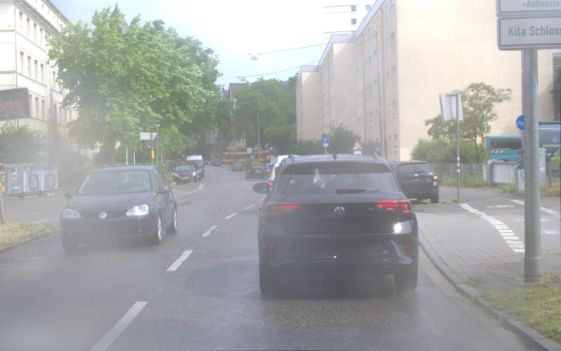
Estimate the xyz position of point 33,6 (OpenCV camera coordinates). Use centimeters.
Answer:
(-1873, -1256, 7650)

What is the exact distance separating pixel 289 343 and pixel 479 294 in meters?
2.84

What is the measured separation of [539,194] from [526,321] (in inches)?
1012

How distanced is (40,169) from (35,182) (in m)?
0.81

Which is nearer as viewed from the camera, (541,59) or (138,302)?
(138,302)

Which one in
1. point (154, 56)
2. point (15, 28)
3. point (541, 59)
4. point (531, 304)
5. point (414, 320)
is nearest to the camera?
point (531, 304)

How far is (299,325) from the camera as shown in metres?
9.90

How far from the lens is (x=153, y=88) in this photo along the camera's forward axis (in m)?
59.8

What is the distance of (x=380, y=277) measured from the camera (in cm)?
1044

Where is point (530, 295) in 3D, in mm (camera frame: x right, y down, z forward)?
(2605, 1272, 10350)

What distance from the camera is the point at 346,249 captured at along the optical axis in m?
10.3

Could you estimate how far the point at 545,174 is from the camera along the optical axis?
112 ft

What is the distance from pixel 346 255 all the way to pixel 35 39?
231 ft

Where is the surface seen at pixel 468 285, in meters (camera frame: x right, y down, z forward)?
(2.12, 1.26, 11.20)

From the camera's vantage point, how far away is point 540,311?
924 cm

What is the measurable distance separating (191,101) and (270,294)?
52690mm

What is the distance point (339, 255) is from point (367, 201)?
0.65m

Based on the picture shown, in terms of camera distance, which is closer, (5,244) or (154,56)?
(5,244)

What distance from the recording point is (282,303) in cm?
1039

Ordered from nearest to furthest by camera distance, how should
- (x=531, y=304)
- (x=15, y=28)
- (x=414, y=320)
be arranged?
(x=531, y=304) → (x=414, y=320) → (x=15, y=28)

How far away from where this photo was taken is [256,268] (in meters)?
10.5

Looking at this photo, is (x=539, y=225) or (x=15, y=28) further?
(x=15, y=28)

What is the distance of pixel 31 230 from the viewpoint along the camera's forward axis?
21302mm
